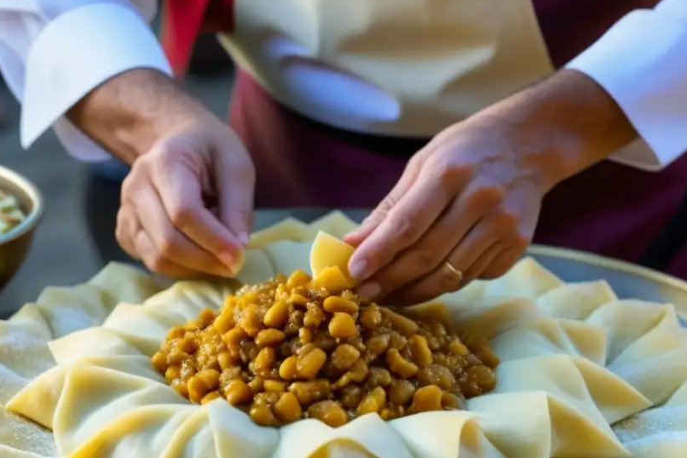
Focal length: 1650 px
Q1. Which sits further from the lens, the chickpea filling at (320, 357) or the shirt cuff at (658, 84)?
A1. the shirt cuff

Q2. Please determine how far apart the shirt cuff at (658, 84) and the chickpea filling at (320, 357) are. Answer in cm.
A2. 35.4cm

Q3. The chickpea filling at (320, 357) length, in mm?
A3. 217mm

